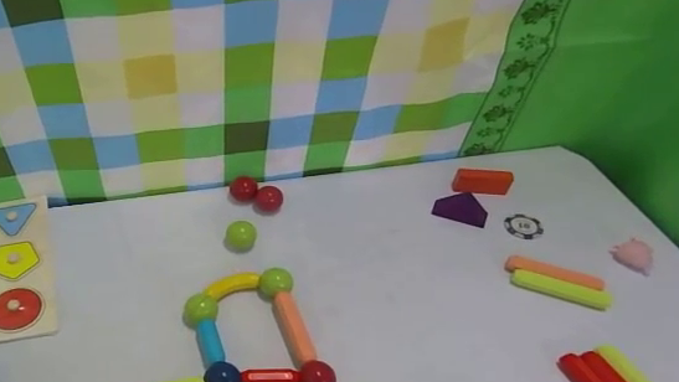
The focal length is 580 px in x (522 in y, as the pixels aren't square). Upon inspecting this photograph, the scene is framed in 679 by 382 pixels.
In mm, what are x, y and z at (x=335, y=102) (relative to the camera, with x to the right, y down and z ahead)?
(-6, -110, 688)

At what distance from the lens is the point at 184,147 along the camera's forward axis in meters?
0.678

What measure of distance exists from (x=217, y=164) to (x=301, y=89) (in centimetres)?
14.6

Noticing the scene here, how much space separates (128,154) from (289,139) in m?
0.195

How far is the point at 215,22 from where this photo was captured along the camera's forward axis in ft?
1.856

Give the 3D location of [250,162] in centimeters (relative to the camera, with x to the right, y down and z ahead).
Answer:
(-10.9, -3.9, 72.7)

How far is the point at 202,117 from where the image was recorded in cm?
64.9

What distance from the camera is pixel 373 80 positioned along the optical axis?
67.9 centimetres

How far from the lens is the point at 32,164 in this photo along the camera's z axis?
0.637m

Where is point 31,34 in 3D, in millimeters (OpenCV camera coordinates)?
(-295, -174, 522)

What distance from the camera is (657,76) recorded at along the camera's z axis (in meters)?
0.749

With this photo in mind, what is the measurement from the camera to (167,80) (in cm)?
60.2

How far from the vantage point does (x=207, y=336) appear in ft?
1.798

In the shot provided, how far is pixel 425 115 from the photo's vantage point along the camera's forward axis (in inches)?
29.88
